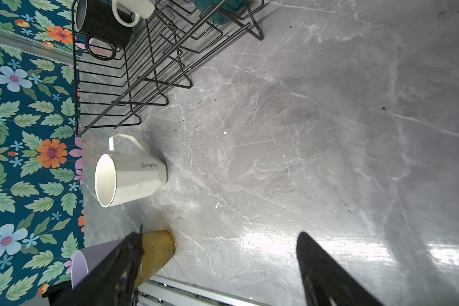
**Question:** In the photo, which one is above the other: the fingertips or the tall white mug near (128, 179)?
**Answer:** the tall white mug near (128, 179)

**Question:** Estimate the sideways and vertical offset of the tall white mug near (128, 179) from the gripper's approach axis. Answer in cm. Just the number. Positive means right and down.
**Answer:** [-14.3, 11.1]

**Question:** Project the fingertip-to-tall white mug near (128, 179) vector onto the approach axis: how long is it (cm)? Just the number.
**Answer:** 18.4

